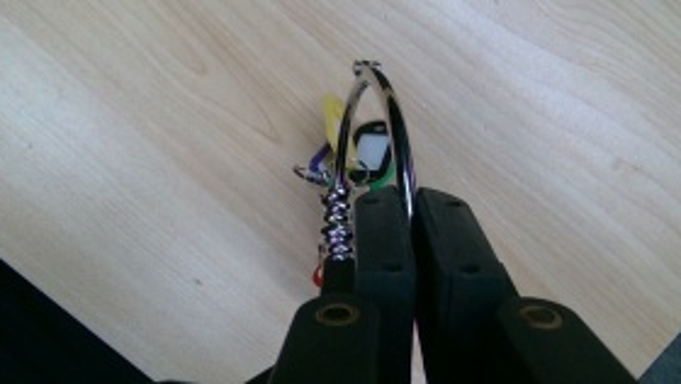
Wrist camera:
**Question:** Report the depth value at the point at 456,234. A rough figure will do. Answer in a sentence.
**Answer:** From where the picture was taken, the point at 456,234 is about 9 centimetres away.

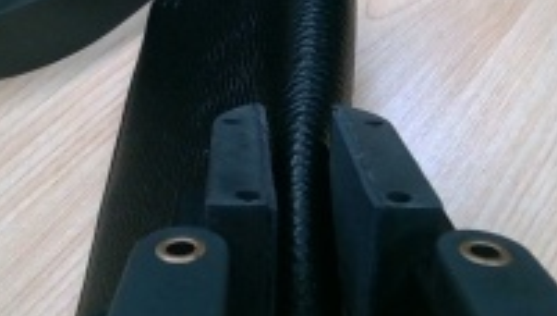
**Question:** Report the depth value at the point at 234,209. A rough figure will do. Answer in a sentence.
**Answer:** From where the picture was taken, the point at 234,209 is about 8 centimetres away.

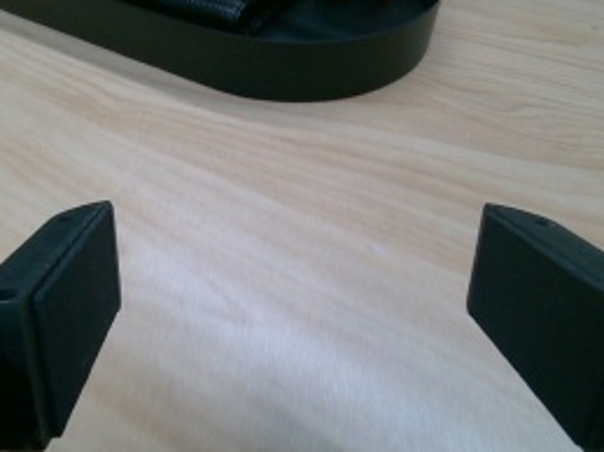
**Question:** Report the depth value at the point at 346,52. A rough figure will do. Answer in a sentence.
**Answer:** From where the picture was taken, the point at 346,52 is about 21 centimetres away.

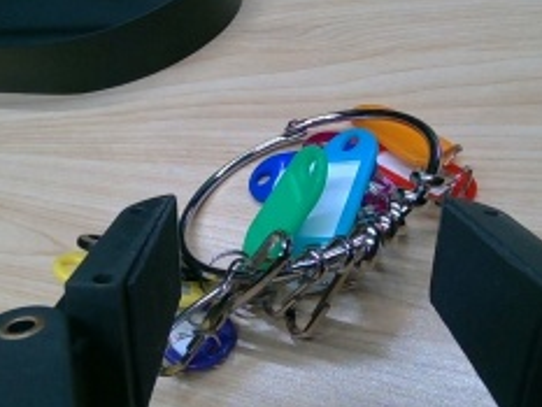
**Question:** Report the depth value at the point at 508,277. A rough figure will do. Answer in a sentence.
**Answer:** From where the picture was taken, the point at 508,277 is about 8 centimetres away.

